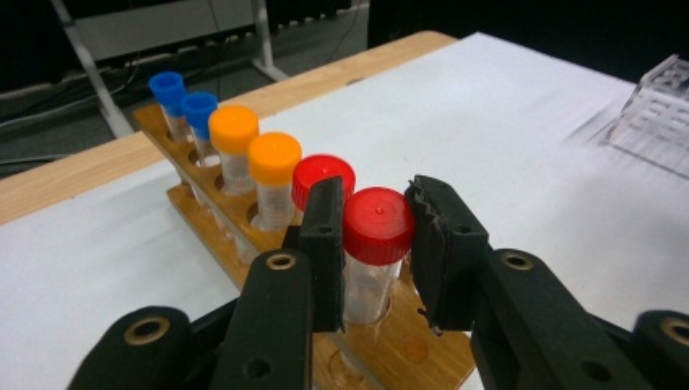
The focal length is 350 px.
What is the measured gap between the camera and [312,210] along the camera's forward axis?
0.265 feet

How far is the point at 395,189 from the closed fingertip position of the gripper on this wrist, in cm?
19.6

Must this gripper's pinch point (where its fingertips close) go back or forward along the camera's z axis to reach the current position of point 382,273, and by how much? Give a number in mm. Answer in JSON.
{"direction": "back", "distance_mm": 21}

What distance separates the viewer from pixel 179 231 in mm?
267

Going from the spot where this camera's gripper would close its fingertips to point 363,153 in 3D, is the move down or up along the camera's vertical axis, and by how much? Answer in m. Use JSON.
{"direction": "up", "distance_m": 0.048}

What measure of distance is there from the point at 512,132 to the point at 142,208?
362 millimetres

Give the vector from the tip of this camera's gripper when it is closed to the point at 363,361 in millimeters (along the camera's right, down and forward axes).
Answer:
(-3, 49, 5)

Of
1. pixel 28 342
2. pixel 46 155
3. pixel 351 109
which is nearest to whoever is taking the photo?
pixel 28 342

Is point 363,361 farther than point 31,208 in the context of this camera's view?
No

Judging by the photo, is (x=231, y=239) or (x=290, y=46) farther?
(x=290, y=46)

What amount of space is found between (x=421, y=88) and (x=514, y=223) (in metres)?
0.226

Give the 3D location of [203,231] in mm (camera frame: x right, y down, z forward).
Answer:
(-99, 25, 249)

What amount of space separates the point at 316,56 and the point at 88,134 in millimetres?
1174

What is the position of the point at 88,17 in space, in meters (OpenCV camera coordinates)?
(-0.940, -0.656, 1.284)

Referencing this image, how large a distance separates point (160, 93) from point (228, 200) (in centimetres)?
6.6

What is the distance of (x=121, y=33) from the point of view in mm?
1372

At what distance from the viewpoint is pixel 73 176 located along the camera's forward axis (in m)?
0.337

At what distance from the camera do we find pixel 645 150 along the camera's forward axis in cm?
33.5

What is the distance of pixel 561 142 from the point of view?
36.2cm

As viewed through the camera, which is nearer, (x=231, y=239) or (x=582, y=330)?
(x=582, y=330)

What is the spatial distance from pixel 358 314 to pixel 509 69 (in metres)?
0.481

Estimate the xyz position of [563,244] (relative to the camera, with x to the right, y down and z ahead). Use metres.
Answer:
(0.165, 0.037, 0.265)

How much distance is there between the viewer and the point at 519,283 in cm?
6.3

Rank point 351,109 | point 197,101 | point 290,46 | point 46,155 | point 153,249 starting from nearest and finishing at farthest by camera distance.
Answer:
point 197,101, point 153,249, point 351,109, point 46,155, point 290,46

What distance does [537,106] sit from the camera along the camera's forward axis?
41.3 cm

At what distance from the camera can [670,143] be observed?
320mm

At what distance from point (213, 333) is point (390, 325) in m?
0.076
